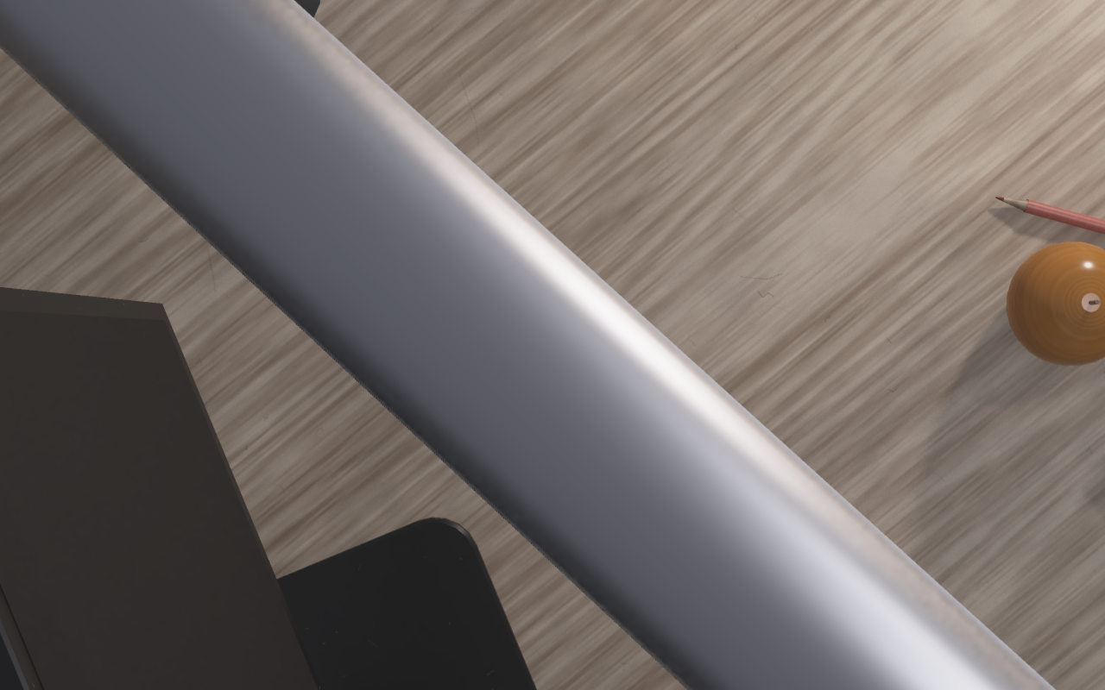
**the depth at the surface at [315, 373]?**
around 87.9 cm

**What's the depth of the surface at [719, 233] in this frame?**
around 87.9 cm

**What's the distance to the surface at [396, 549] from the camera position?**
around 86.9 cm

**So how far is the surface at [298, 334] from the surface at [445, 6]?**
around 20.5 cm

**How far does the camera sit from the surface at [359, 558]?**
around 86.9 cm

